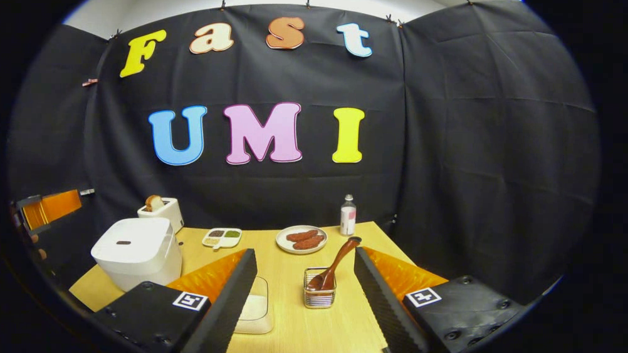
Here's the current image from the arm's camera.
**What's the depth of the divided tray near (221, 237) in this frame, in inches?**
29.9 inches

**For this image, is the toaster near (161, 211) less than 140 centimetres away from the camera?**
yep

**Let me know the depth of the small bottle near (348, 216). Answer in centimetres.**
78.6 centimetres

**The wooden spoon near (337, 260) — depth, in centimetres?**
46.8 centimetres

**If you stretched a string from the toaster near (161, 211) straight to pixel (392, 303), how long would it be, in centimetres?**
87.7 centimetres

